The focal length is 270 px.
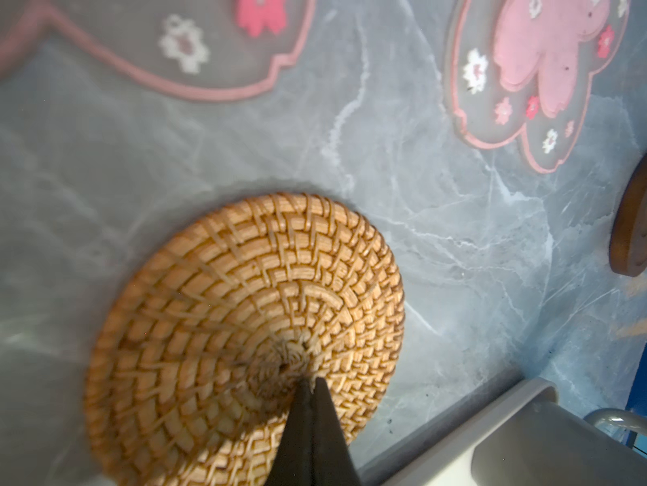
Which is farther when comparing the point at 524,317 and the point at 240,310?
the point at 524,317

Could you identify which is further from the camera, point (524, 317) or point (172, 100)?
point (524, 317)

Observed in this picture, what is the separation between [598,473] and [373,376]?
150mm

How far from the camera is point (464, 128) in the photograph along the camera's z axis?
0.385 ft

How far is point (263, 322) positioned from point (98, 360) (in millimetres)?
41

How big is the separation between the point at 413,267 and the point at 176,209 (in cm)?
9.5

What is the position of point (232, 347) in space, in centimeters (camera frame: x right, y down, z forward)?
(-2.7, 2.8, 7.8)

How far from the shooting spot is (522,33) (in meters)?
0.12

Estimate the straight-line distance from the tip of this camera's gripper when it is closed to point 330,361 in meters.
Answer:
0.01

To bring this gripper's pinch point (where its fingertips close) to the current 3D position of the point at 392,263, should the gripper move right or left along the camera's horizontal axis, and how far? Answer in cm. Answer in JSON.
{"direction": "right", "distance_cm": 3.1}

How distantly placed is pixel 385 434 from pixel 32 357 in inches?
5.59

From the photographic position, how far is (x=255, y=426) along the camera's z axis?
0.287 feet

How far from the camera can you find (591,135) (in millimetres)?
179

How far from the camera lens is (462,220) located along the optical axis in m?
0.13

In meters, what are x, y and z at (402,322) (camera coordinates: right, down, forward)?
(0.033, 0.031, 0.116)

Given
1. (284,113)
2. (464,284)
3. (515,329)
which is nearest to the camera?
(284,113)

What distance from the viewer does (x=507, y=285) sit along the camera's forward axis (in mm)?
168

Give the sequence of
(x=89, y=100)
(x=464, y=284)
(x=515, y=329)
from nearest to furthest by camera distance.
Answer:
(x=89, y=100) < (x=464, y=284) < (x=515, y=329)

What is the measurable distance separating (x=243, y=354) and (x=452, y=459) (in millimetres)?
139

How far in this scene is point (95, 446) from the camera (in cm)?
6.8

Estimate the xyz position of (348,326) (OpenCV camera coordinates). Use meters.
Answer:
(0.009, 0.028, 0.099)

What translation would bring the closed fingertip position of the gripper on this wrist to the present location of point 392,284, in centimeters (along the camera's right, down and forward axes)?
(3.2, -3.4, 1.3)

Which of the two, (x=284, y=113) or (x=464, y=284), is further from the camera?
(x=464, y=284)

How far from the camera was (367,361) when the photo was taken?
108 millimetres

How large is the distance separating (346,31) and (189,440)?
0.397ft

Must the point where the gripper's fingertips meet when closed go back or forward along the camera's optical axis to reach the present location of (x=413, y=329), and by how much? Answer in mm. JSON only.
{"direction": "forward", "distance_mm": 37}

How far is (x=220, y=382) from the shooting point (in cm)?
7.9
